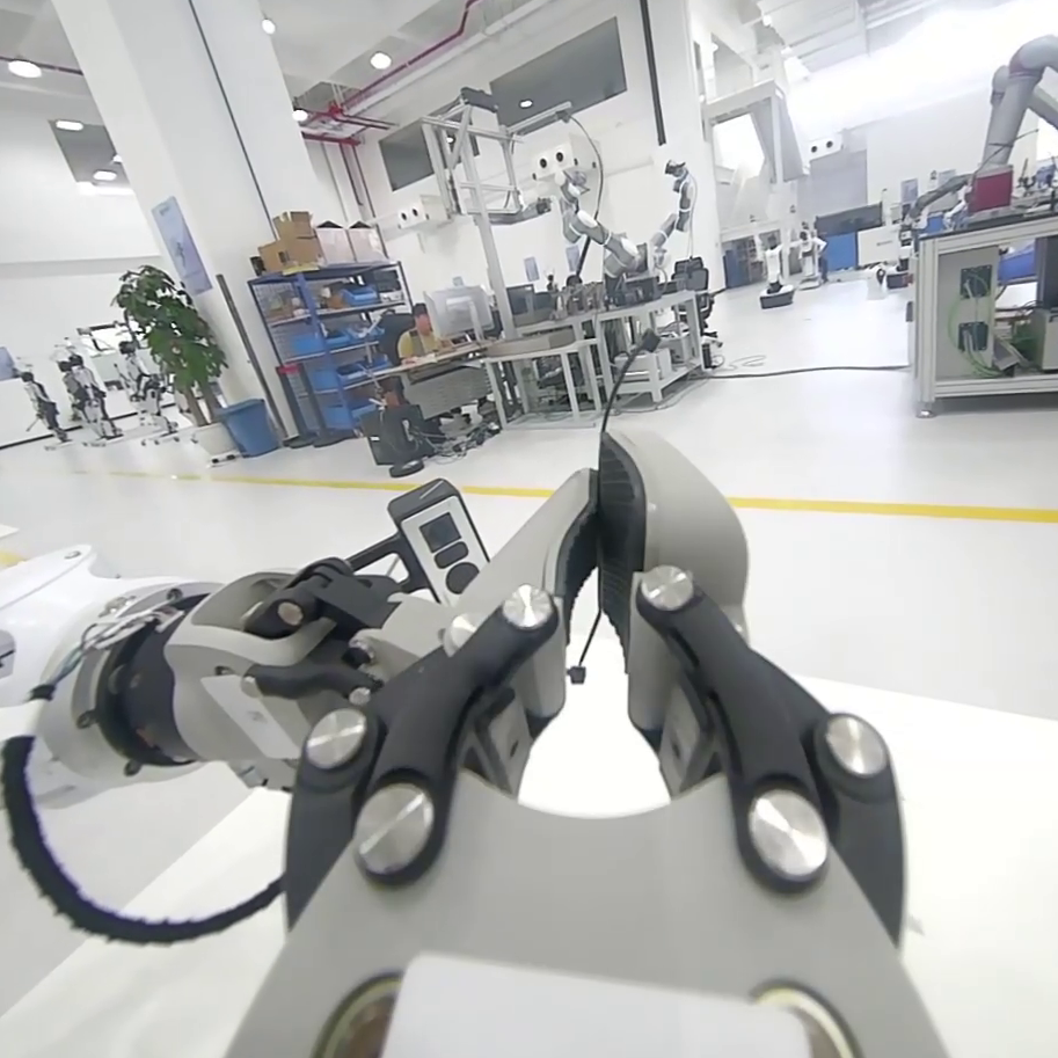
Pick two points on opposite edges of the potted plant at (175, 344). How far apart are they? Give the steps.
Physical span ≈ 51.0 cm
Opposite edges: (154, 359), (207, 324)
Apparent span = √((207 - 154)² + (359 - 324)²) = 64 px
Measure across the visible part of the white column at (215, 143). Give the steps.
Physical span ≈ 127.1 cm
Opposite edges: (130, 180), (291, 111)
Apparent span = √((291 - 130)² + (180 - 111)²) = 175 px
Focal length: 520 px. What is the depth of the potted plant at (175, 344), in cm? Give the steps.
Distance = focal length × physical span / apparent span = 520 × 51.0 / 64 = 414.4 cm
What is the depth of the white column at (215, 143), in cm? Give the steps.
Distance = focal length × physical span / apparent span = 520 × 127.1 / 175 = 377.7 cm
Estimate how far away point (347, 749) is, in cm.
6.7
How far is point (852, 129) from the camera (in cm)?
592.6
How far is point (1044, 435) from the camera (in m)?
2.326
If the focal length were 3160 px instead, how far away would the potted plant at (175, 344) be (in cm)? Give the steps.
Distance = focal length × physical span / apparent span = 3160 × 51.0 / 64 = 2518.1 cm
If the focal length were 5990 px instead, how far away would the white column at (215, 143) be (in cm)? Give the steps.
Distance = focal length × physical span / apparent span = 5990 × 127.1 / 175 = 4350.5 cm
